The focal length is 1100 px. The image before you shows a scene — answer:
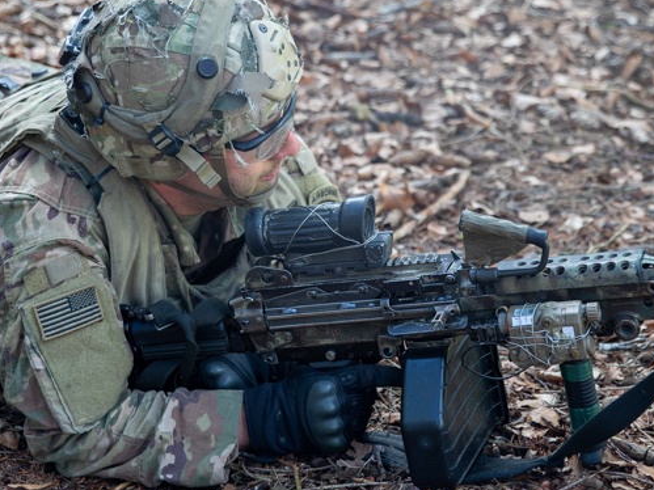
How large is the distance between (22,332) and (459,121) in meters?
3.59

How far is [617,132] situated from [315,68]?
6.67 feet

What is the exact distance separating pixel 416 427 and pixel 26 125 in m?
1.95

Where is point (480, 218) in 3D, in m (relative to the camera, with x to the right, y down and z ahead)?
(0.55, -0.10, 3.99)

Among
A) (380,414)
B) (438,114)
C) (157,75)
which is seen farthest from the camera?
(438,114)

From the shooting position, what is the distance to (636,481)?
4.26 metres

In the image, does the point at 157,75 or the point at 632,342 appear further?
the point at 632,342

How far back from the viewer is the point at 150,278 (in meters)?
4.63

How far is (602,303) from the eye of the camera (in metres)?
3.92

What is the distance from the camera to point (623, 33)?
7.84 m

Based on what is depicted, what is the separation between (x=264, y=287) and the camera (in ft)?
14.2

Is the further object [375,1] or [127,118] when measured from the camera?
[375,1]

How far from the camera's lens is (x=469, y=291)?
13.3ft

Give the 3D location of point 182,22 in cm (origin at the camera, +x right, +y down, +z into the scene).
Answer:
(-54, -83, 409)

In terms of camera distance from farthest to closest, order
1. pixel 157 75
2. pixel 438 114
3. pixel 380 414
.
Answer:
1. pixel 438 114
2. pixel 380 414
3. pixel 157 75

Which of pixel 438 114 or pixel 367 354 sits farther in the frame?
pixel 438 114

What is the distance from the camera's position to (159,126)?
4097mm

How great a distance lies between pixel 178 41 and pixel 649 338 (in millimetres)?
2642

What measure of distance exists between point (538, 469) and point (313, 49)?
4065 millimetres

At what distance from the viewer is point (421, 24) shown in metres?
7.84

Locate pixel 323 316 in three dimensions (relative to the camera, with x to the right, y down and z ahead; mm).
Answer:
(-16, 272, 4254)

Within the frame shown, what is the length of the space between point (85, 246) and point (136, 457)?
840 millimetres

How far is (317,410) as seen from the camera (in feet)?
13.7
